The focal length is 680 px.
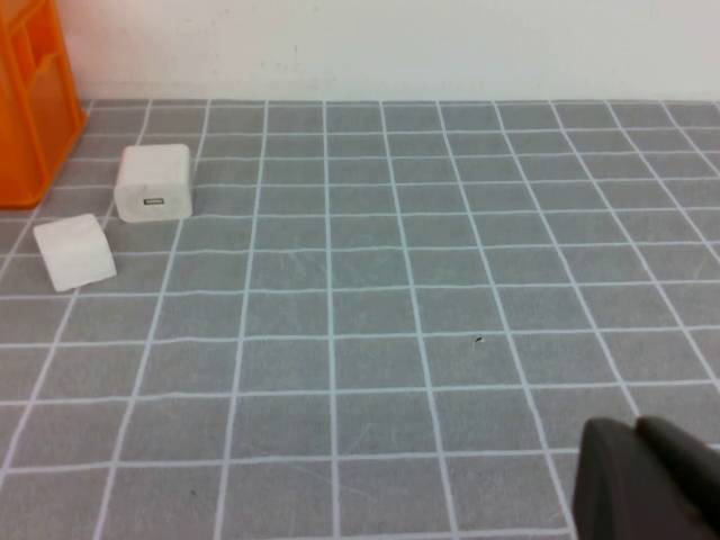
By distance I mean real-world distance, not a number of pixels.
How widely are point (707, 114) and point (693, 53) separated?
59mm

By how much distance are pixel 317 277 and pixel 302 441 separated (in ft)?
0.431

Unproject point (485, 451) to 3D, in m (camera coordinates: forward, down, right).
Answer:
(0.352, 0.086, 0.066)

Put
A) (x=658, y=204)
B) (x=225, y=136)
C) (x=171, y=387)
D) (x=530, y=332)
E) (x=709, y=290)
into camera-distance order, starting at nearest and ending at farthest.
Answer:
(x=171, y=387)
(x=530, y=332)
(x=709, y=290)
(x=658, y=204)
(x=225, y=136)

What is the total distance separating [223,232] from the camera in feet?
1.594

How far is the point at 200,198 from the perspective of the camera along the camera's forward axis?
517mm

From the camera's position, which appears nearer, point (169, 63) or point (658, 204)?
point (658, 204)

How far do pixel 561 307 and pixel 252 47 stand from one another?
36.7 centimetres

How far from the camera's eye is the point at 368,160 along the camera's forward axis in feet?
1.876

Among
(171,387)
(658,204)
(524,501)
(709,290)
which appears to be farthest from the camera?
(658,204)

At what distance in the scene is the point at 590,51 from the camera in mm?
645

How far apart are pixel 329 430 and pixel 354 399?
0.97 inches

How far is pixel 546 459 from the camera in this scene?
1.151 ft

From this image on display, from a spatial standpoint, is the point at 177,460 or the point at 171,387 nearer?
the point at 177,460

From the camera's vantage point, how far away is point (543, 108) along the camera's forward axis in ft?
2.156

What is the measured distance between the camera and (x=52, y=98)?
51.5 cm

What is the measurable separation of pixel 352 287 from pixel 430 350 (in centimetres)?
7.1

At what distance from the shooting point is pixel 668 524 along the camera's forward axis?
0.269 feet

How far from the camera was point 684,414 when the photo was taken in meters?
0.379

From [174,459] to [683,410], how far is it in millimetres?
274

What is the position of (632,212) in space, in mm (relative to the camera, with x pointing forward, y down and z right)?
(528, -56, 211)

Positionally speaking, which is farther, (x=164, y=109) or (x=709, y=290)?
(x=164, y=109)

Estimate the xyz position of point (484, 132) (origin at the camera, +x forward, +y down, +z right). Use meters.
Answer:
(0.618, -0.138, 0.114)
